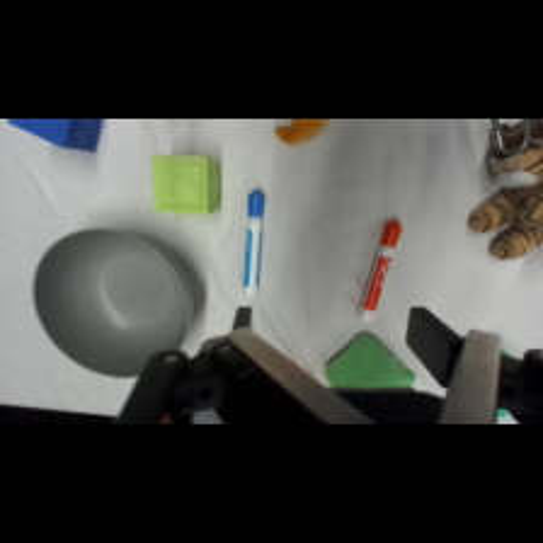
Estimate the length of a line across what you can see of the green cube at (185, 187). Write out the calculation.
Actual span: about 5.2 cm
Edges: (185, 156), (185, 212)
Span in the image = 212 - 156 = 56 px
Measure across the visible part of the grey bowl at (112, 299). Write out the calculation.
Actual span: about 16.3 cm
Edges: (62, 350), (161, 251)
Span in the image = sqrt((161 - 62)^2 + (350 - 251)^2) = 140 px
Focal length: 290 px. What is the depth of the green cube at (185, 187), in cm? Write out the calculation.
Depth = focal length * actual span / span in the image = 290 * 5.2 / 56 = 26.9 cm
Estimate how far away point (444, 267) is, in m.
0.34
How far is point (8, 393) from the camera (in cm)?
43.5
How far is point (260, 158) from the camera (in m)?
0.32
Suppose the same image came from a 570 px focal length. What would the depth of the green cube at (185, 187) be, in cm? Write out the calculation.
Depth = focal length * actual span / span in the image = 570 * 5.2 / 56 = 52.9 cm
